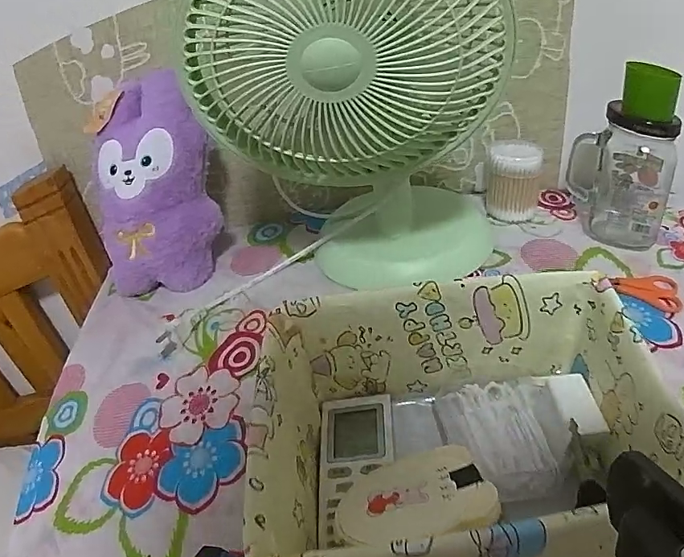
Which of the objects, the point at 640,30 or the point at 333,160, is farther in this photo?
the point at 640,30

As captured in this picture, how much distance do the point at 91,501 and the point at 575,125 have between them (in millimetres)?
606

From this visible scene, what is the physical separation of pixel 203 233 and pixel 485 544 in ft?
1.331

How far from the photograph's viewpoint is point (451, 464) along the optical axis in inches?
9.06

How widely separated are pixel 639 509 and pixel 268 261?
0.455 meters

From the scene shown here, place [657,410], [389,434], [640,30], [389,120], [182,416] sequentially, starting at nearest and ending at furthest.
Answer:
1. [657,410]
2. [389,434]
3. [389,120]
4. [182,416]
5. [640,30]

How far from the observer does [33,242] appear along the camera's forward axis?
52.3 cm

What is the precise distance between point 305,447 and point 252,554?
0.101 metres

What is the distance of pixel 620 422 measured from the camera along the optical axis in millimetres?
224

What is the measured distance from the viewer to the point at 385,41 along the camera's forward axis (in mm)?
265

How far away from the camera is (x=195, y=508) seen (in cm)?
29.3

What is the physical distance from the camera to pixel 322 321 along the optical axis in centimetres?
28.1

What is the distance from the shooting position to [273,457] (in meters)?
0.211

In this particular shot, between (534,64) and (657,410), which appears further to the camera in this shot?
(534,64)

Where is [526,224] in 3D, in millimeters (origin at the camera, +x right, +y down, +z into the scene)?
(188, -62, 493)

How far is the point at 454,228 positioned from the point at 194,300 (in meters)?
0.261

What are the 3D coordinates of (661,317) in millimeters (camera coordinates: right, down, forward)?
(268, 20, 357)

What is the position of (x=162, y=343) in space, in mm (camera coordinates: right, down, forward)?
(-167, 51, 435)

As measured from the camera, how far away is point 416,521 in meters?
0.195

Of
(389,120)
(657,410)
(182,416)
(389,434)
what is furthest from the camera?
(182,416)

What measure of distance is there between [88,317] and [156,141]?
204 mm

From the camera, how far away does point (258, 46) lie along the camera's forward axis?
0.919ft
